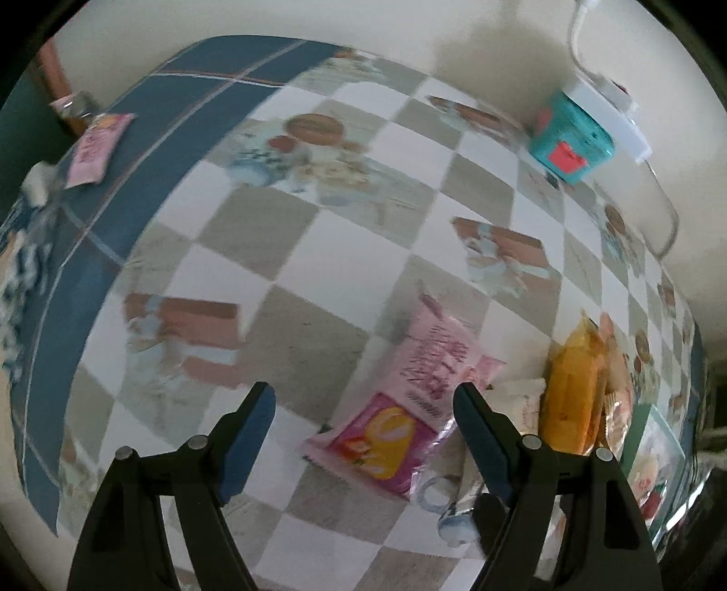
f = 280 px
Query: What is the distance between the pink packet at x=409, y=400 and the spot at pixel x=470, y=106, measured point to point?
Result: 32.5 cm
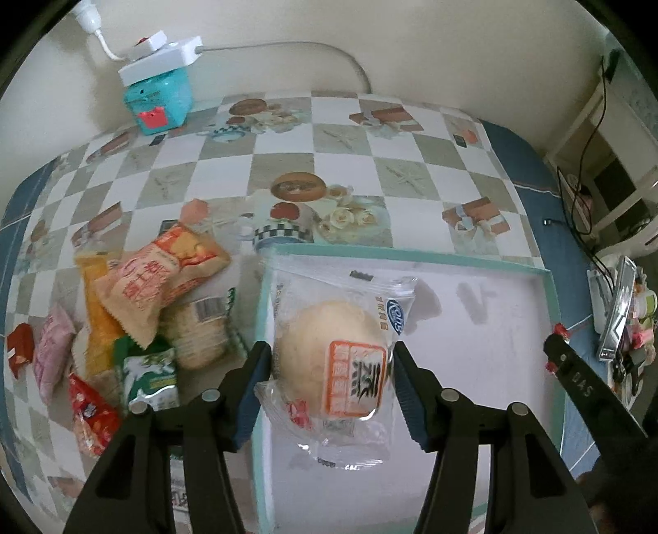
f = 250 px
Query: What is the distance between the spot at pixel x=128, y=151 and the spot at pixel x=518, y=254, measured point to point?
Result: 53.5 cm
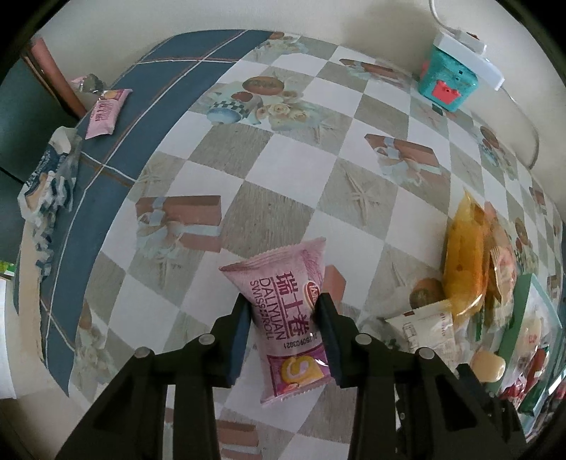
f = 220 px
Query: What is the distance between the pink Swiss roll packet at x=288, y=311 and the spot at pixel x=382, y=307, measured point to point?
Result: 9.7 cm
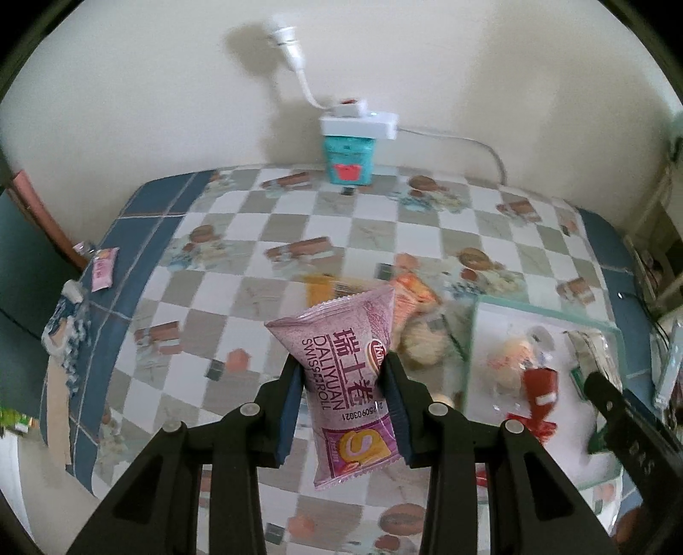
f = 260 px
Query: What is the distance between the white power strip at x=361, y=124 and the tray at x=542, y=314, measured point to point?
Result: 36.8 cm
